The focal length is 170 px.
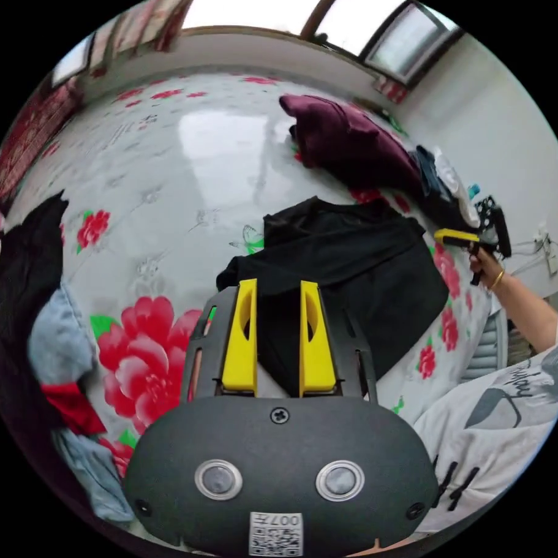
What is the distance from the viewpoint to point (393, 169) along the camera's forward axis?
0.392m

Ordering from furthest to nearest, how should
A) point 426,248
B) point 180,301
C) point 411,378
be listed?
point 426,248 > point 411,378 > point 180,301

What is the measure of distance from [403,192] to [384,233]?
0.368 metres

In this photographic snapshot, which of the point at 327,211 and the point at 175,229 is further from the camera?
the point at 327,211

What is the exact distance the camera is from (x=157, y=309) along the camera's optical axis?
8.52 inches

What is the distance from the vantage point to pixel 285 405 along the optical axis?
48 mm

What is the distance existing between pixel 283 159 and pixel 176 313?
43.0cm

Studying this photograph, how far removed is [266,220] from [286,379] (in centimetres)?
26.6

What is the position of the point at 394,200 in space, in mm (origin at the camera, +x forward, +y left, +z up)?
(488, -404, 278)

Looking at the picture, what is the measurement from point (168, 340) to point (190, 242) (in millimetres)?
156

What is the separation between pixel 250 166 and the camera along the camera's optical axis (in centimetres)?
35.3

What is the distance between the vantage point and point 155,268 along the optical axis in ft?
0.768

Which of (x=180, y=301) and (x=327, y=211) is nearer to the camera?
(x=180, y=301)

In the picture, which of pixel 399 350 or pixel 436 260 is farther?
pixel 436 260

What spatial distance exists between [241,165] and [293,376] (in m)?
0.438

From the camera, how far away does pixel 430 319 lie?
0.337 meters

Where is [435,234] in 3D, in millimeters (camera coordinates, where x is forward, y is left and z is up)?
(517, -639, 188)

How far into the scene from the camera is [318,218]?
343mm

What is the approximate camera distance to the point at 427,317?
334 millimetres

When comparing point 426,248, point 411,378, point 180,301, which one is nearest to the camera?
point 180,301

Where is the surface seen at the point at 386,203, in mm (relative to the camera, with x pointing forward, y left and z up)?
(437, -325, 232)

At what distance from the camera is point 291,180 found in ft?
1.207

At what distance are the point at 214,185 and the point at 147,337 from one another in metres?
0.301
